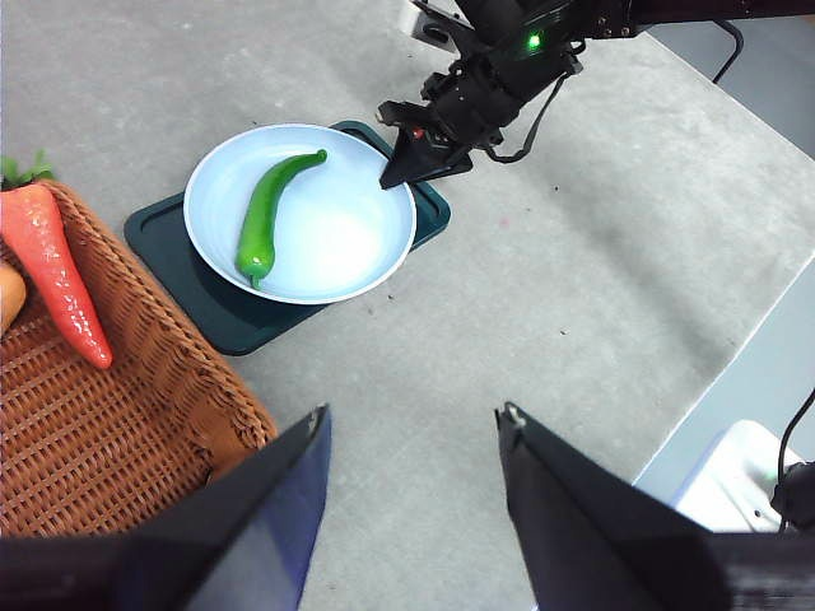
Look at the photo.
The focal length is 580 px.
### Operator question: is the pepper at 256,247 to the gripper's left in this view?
yes

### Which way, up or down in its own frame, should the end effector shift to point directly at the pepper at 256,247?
down

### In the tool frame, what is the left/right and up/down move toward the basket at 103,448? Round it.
0.21 metres to the left, 0.15 metres down

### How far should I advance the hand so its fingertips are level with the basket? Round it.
~0.22 metres

